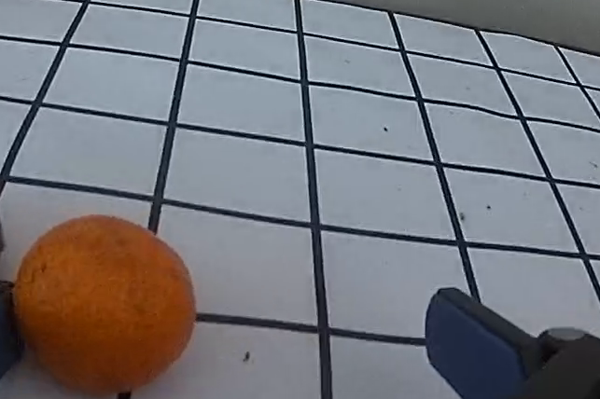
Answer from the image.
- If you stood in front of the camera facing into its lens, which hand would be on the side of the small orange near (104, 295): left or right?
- Right
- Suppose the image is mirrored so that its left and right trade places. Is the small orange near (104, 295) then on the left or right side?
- Right
